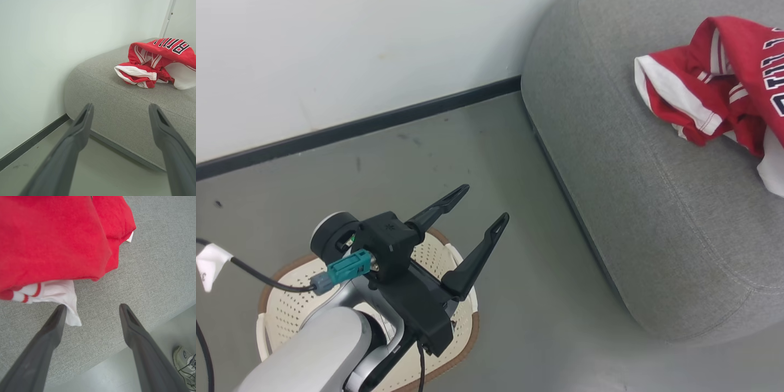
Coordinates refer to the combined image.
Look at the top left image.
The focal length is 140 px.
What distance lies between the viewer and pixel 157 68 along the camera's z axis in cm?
42.7

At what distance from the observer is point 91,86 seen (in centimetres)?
50.0

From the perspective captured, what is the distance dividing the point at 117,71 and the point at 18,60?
297mm

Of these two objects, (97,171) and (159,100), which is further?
(97,171)

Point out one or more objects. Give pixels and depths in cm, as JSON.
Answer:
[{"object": "seat", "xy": [137, 116], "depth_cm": 43.2}, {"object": "jersey", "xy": [175, 51], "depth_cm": 36.5}]

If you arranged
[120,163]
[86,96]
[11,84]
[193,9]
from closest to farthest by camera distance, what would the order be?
[11,84] < [86,96] < [120,163] < [193,9]

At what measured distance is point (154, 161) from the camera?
461mm

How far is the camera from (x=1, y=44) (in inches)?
15.03

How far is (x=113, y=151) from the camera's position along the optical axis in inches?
24.85

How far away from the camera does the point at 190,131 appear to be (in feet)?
1.20

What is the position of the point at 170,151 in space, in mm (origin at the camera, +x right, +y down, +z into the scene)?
(47, 35, 80)

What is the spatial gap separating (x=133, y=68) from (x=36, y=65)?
0.32 metres

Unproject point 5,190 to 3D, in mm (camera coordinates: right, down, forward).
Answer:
(-312, 313, 482)

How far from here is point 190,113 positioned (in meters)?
0.38

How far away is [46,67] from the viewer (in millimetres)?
527

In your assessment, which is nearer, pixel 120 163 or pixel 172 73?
pixel 172 73

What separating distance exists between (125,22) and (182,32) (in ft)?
4.03

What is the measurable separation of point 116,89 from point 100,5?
1.350 feet
